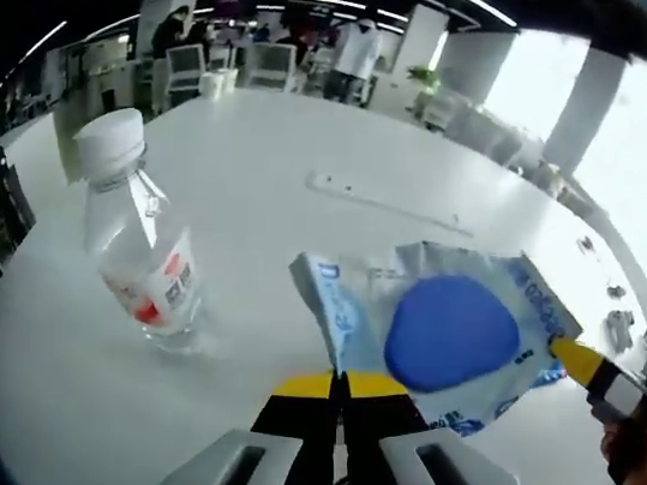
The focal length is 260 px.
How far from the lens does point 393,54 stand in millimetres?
3888

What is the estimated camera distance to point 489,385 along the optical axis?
115 mm

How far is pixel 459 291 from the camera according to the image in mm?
149

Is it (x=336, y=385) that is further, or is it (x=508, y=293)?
(x=508, y=293)

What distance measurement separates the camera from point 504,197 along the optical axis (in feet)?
1.915

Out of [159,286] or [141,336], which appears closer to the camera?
[159,286]

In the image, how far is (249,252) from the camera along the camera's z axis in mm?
263

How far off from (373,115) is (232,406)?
86.6cm

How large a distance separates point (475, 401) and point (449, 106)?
3101 millimetres

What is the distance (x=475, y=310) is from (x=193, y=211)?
1.027ft

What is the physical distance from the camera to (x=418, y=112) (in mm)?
2672

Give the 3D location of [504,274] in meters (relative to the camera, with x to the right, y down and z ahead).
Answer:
(0.144, 0.023, 0.165)

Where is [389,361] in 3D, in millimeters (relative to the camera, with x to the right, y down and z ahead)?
(35, 63, 121)

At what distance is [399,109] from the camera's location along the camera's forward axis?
8.664ft

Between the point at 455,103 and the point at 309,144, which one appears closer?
the point at 309,144

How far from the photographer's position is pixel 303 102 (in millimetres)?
721

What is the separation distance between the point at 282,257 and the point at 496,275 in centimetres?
20.6

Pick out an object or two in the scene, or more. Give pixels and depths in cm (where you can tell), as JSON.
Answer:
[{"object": "white power strip", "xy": [385, 201], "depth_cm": 39.1}, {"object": "white table", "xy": [271, 159], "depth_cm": 41.3}, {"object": "pale blue packet", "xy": [451, 327], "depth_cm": 13.2}, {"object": "clear water bottle", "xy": [139, 255]}]
